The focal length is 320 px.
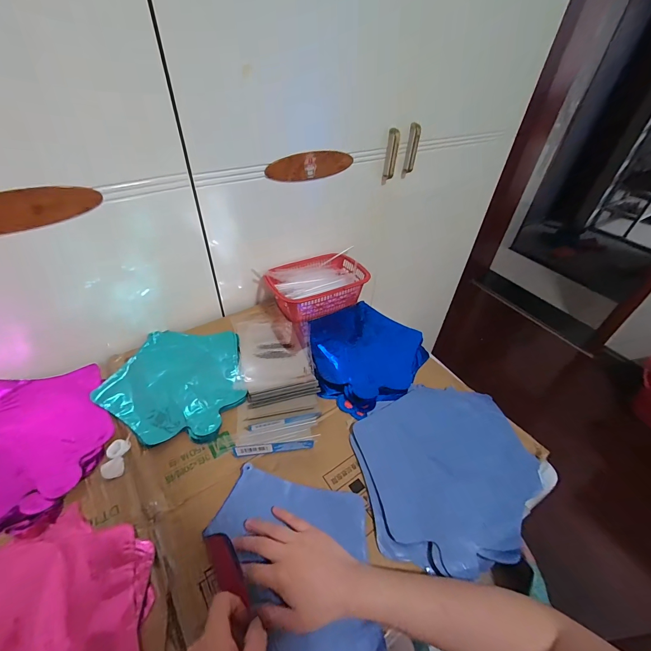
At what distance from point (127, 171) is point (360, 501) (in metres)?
0.705

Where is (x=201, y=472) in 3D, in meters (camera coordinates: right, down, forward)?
(-0.173, 0.206, 0.442)

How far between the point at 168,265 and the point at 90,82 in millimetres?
338

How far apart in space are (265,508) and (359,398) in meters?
0.214

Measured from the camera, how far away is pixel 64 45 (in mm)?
522

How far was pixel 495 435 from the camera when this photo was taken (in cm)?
51.7

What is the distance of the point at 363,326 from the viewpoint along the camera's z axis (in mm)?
665

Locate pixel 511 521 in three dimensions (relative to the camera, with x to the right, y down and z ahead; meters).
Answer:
(0.268, 0.283, 0.456)

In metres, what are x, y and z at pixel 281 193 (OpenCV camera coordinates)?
(-0.087, -0.258, 0.620)

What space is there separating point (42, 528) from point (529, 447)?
0.679 m

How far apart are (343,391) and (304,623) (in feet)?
0.979

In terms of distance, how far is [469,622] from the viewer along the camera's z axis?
0.316 meters

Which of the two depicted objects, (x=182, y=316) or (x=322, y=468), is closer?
(x=322, y=468)

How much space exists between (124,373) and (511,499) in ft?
2.185

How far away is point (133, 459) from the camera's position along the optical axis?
17.67 inches

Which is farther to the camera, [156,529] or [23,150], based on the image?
[23,150]

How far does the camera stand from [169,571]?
0.361m

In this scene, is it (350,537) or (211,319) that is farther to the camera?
(211,319)

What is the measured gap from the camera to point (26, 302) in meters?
0.496

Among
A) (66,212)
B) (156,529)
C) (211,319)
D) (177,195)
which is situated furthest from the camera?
(211,319)

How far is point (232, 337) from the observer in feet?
2.033

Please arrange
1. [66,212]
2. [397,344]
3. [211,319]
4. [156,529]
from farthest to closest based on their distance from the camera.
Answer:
[211,319] > [397,344] > [66,212] > [156,529]

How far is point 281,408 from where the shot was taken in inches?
20.36
